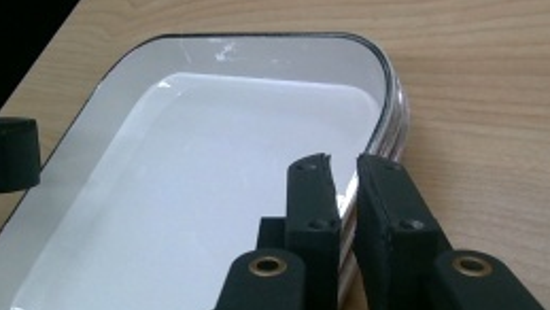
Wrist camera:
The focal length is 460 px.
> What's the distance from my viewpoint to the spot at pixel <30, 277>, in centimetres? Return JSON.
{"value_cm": 20.9}
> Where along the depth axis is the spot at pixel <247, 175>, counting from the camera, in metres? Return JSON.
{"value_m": 0.176}
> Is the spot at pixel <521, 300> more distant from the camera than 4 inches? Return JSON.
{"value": false}
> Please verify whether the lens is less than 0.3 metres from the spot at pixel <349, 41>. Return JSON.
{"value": true}
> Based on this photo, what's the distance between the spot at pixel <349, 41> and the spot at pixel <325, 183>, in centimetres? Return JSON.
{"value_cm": 6.5}
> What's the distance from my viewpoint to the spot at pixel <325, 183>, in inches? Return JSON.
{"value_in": 3.3}
